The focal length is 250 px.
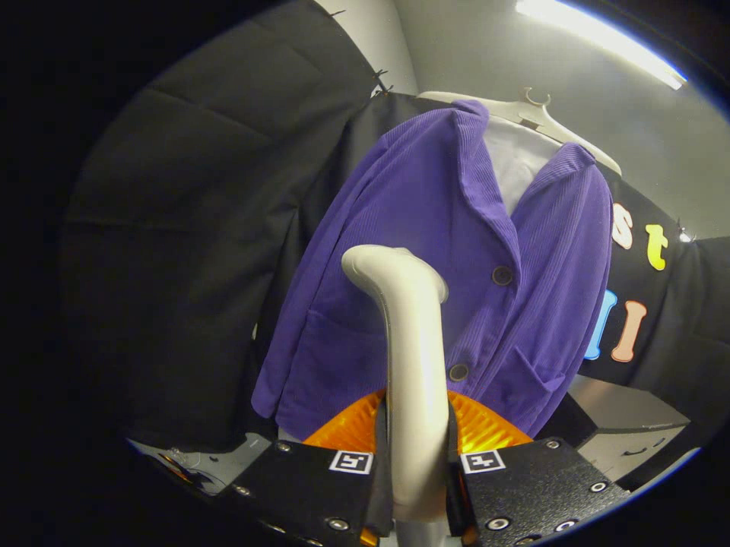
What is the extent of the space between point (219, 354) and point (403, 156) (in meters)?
0.753

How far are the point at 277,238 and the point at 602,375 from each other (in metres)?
1.296

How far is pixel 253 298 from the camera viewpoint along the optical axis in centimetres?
70.9

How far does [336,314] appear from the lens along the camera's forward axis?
0.252m

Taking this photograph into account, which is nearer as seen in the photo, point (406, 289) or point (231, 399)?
point (406, 289)

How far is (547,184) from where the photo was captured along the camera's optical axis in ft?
0.678

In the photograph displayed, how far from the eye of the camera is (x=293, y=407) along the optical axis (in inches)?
9.55

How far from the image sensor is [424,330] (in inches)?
4.95

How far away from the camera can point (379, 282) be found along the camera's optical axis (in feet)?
0.499

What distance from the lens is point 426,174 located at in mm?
244

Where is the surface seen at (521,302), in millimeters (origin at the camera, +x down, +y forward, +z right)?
(32, 206, 150)

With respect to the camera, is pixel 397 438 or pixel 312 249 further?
pixel 312 249

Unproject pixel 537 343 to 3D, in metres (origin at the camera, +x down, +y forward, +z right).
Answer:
(0.085, 0.207, 0.178)

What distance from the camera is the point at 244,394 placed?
71.2 cm

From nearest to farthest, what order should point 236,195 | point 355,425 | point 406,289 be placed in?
1. point 355,425
2. point 406,289
3. point 236,195

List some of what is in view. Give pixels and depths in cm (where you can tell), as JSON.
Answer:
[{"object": "white hanger", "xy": [537, 113]}, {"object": "white shirt", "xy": [519, 162], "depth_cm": 24.1}, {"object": "purple corduroy jacket", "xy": [439, 267]}, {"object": "garment steamer", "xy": [408, 358], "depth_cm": 11.6}]

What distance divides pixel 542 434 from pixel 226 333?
0.826 m

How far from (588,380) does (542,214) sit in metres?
0.532
